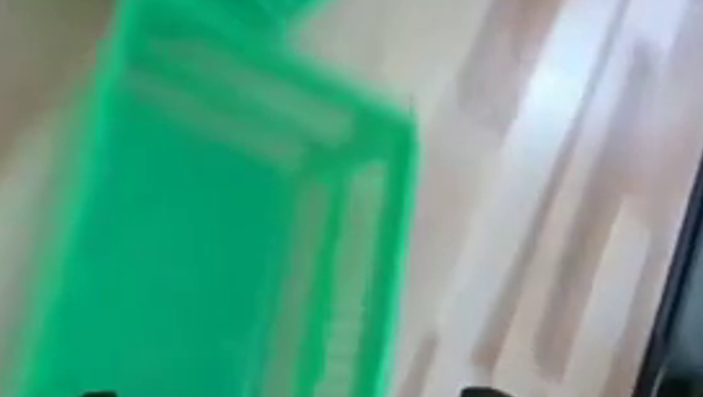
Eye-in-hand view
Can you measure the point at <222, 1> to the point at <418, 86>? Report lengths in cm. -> Around 14.6 centimeters.
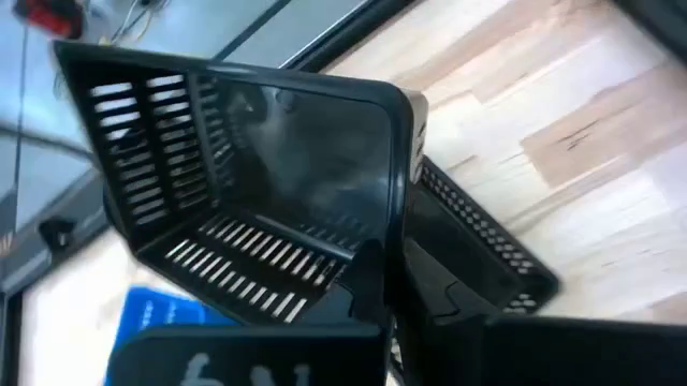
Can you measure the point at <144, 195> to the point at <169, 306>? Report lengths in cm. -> Around 21.1 centimeters.
